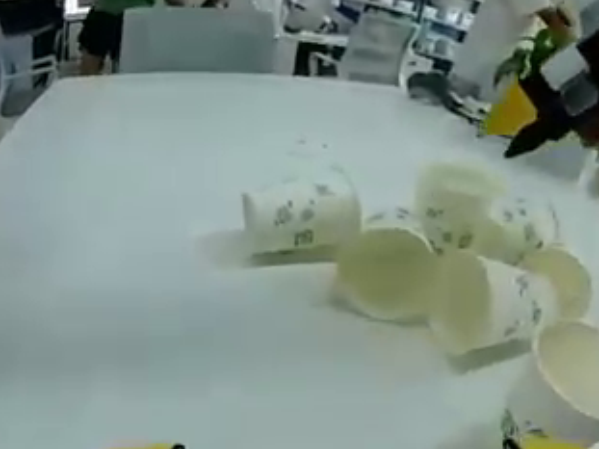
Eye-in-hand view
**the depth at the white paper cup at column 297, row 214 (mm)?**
It's about 318 mm away.

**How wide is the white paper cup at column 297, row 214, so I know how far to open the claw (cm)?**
It's about 5.7 cm across.

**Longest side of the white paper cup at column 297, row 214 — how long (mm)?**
Approximately 93 mm.

